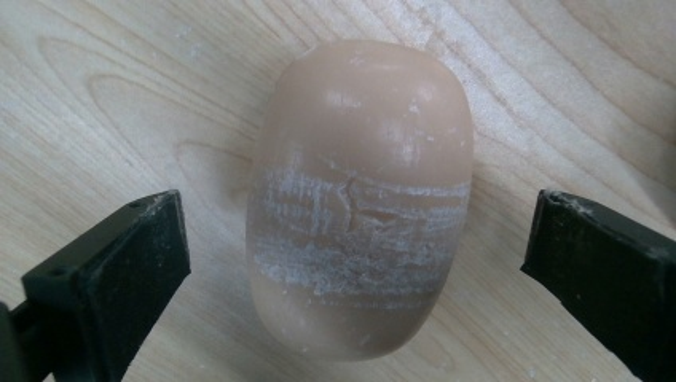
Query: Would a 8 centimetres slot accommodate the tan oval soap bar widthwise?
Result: Yes.
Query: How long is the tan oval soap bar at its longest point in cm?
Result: 7.4
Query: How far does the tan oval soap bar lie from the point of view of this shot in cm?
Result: 7.3
